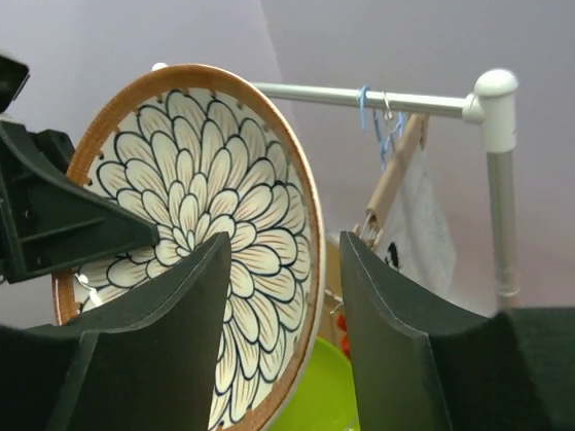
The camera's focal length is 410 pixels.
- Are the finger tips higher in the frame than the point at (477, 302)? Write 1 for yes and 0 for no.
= 1
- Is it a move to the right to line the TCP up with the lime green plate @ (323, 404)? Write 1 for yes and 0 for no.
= 1
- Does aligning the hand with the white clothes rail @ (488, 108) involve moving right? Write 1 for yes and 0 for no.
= 1
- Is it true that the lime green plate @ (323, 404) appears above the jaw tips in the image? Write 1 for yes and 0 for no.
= 0
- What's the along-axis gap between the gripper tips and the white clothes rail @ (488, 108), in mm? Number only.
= 168
